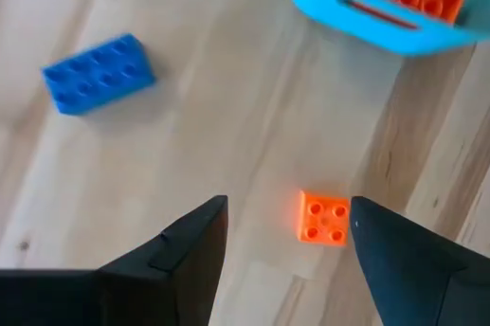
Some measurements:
> Is the blue block located on the left relative to the gripper in this image?
a. Yes
b. No
a
> Measured only along the gripper's pointing direction, how far away from the fingertips is the blue block?
a. 6.4 inches
b. 2.1 inches
c. 4.4 inches
d. 3.1 inches
c
> Find the gripper-frame vertical offset from the pointing axis to the blue block.
a. 1.5 inches up
b. 1.5 inches down
a
